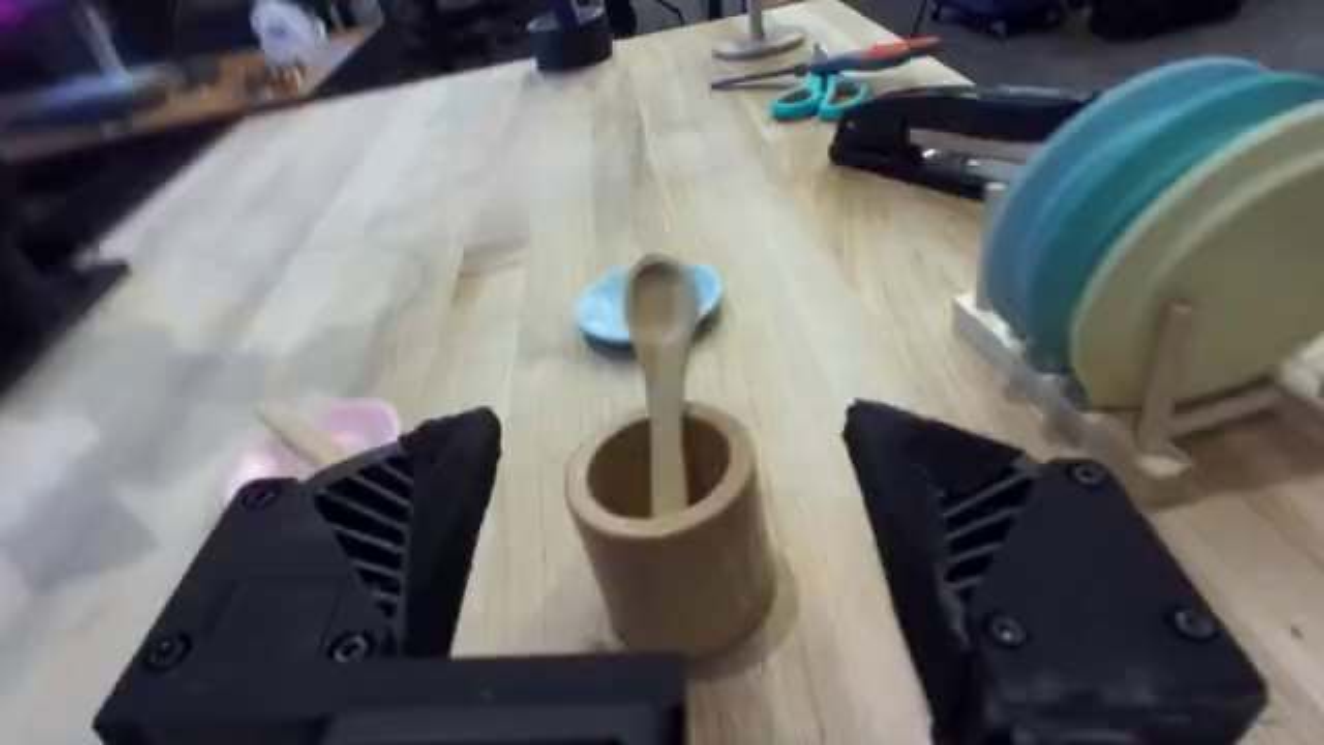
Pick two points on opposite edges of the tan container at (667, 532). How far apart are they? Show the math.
Real size ≈ 5.2 cm
Edges: (587, 549), (762, 517)
Size in pixels = √((762 - 587)² + (549 - 517)²) = 178 px
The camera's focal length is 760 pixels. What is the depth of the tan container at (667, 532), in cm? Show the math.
Depth = focal length · real size / size in pixels = 760 · 5.2 / 178 = 22.2 cm
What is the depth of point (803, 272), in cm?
39.9
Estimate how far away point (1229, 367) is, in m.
0.241
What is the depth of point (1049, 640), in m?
0.108
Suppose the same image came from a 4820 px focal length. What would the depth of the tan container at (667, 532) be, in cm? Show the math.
Depth = focal length · real size / size in pixels = 4820 · 5.2 / 178 = 140.8 cm
